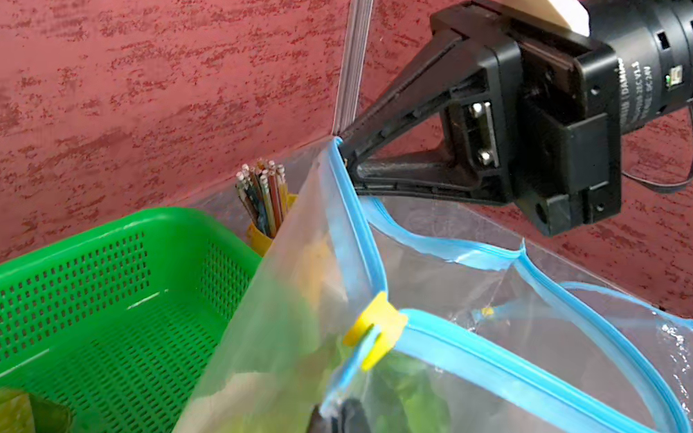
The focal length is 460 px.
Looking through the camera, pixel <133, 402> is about 46.8 cm away.
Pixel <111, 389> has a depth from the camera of 47.1 cm.
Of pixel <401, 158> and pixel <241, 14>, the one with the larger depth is pixel <241, 14>.
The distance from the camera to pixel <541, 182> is 18.3 cm.
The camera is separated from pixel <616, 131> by 15.8 cm.
